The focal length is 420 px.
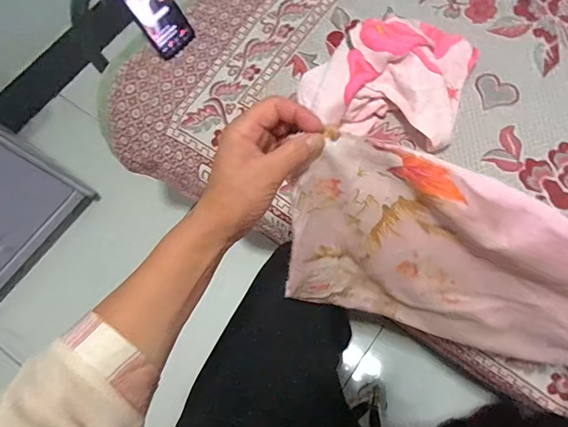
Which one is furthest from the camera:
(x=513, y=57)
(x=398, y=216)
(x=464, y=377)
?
(x=464, y=377)

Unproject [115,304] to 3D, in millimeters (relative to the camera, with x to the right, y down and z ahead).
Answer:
(-123, 69, 341)

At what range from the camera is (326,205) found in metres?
0.401

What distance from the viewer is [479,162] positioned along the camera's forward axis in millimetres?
636

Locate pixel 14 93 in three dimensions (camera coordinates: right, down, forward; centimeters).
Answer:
(-75.9, -34.5, 136.8)

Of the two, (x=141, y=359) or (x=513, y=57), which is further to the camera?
(x=513, y=57)

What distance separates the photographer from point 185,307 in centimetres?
36.0

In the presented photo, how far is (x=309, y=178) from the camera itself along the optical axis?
368 millimetres

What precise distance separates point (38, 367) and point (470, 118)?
64.4 centimetres

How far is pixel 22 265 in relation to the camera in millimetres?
1208

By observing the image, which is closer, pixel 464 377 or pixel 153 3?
pixel 153 3

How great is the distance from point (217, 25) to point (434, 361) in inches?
34.26

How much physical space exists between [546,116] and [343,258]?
445 millimetres

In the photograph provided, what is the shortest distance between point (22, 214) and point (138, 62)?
546mm

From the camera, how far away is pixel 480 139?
0.649 m

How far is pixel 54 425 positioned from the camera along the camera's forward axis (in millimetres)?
306

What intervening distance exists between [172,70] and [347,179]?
52.9 cm

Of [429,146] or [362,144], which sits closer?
[362,144]

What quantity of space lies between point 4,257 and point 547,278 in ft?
3.941

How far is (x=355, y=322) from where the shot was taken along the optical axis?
1011 millimetres

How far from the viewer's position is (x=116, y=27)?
1.481 metres

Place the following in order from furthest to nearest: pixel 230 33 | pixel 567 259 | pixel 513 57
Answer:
pixel 230 33 > pixel 513 57 > pixel 567 259

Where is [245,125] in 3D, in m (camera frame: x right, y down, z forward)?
(-0.026, -0.067, 0.334)
